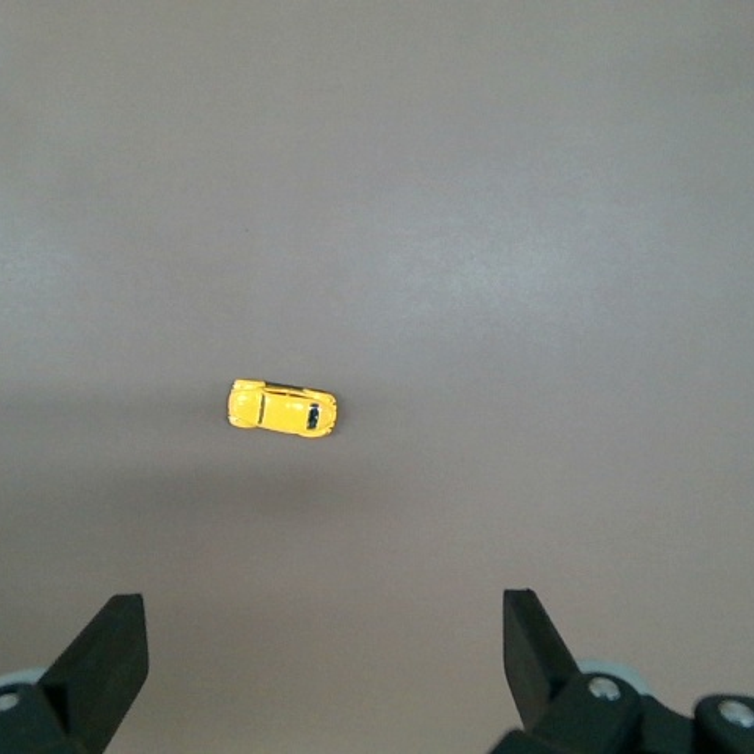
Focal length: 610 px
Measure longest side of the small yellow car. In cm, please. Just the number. 10.3
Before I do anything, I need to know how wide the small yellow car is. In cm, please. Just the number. 4.5
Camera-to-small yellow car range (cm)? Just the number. 56.7
